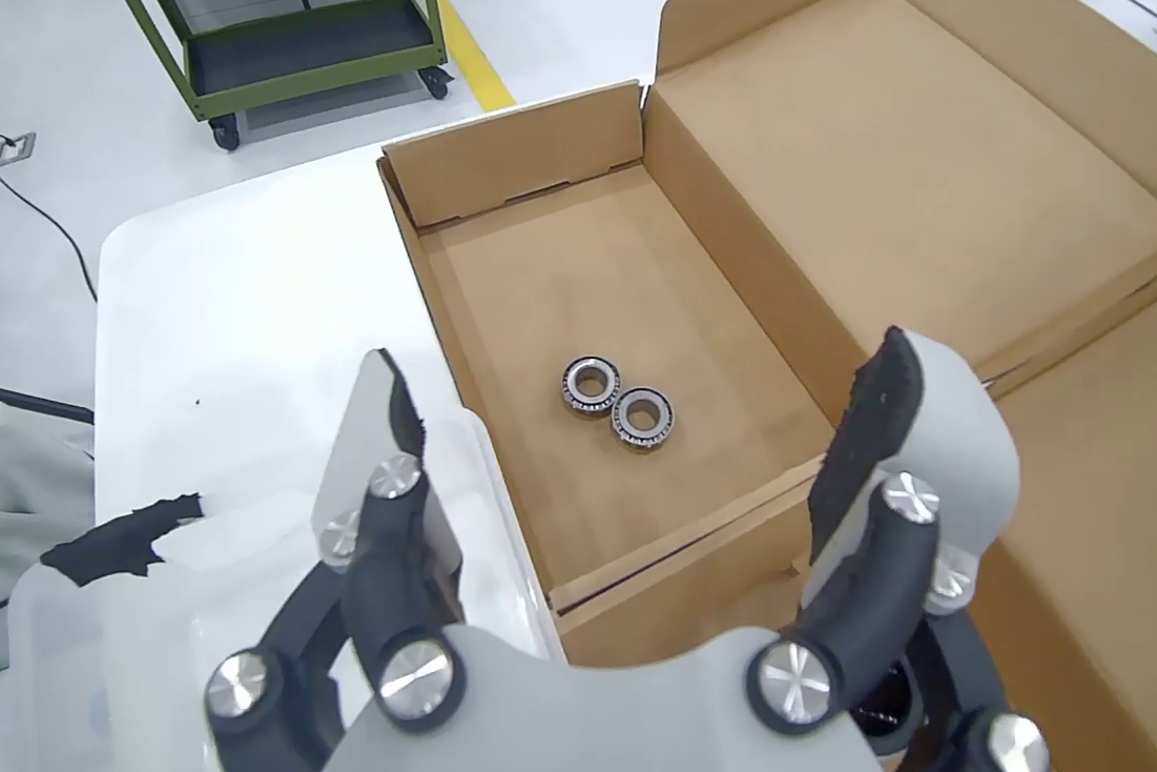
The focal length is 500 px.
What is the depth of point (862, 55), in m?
0.363
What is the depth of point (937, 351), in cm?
9.5
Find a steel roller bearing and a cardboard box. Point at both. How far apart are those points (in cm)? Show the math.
Steel roller bearing: at (591, 381), depth ≈ 32.9 cm
Cardboard box: at (932, 146), depth ≈ 32.2 cm
Offset across the image ≈ 27.3 cm
Depth offset = 32.9 − 32.2 = 0.7 cm
Straight-line distance = √(offset across the image² + depth offset²) = √(27.3² + 0.7²) = 27.3 cm
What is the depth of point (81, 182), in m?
1.182
